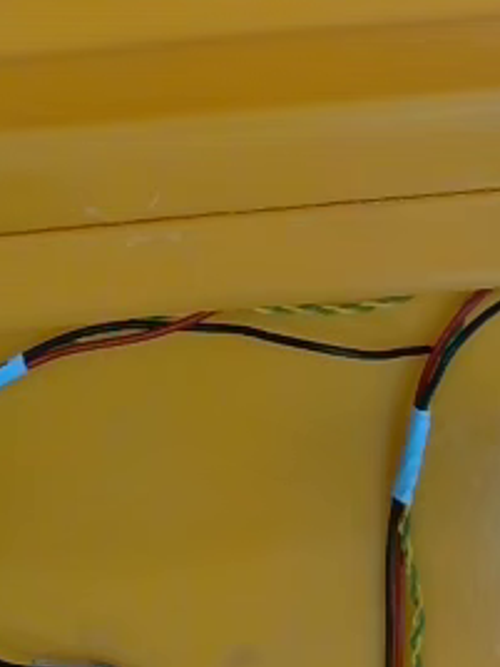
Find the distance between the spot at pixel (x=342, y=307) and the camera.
21.8cm
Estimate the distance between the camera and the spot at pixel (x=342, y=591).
24.6cm
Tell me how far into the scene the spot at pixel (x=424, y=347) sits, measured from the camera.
22.3cm
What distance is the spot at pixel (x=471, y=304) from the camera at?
22.1cm
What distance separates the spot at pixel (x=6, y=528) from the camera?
22.9cm
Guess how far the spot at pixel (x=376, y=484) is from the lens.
23.6cm
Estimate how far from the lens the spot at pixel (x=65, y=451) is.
22.4cm
